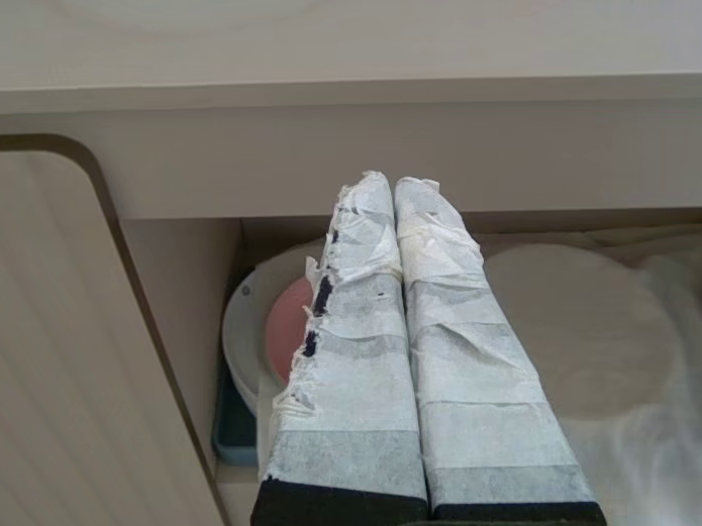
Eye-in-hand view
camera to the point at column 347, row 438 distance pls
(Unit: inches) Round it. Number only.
3
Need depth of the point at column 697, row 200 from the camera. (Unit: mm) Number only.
426
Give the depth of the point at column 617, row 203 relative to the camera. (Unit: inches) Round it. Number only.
17
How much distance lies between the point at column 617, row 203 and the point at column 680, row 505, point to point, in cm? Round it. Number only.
46
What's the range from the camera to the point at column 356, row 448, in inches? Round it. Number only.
3
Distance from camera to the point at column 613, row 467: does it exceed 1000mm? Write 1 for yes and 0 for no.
0
